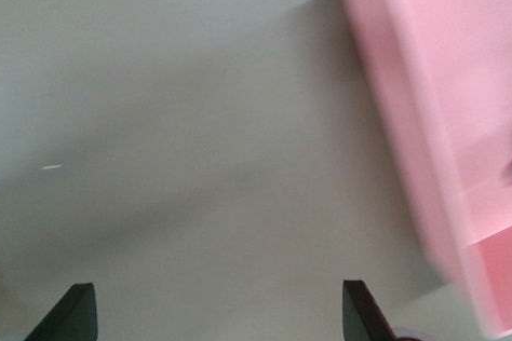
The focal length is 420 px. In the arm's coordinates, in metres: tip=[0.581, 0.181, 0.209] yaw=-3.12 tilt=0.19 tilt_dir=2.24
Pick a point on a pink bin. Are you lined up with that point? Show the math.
Pink bin: at (474, 16)
Where the gripper would land: (204, 142)
Gap right in the image ~ 0.242 m
Gap up in the image ~ 0.105 m
Image right, in the arm's axes = (cos(yaw), sin(yaw)) = (cos(-3.12), sin(-3.12)) = (-1.000, -0.022)
Image up, in the arm's axes = (-sin(yaw), cos(yaw)) = (0.022, -1.000)
Move = gap right * image right + gap up * image up = 0.242 * (-1.000, -0.022) + 0.105 * (0.022, -1.000) = (-0.240, -0.110) m
Goal = tip + move = (0.581, 0.181) + (-0.240, -0.110) = (0.341, 0.071) m
Distance to move = sqrt((-0.240)**2 + (-0.110)**2) = 0.264 m
Lined up (within 0.02 m)? 0.264 >= 0.02, so no
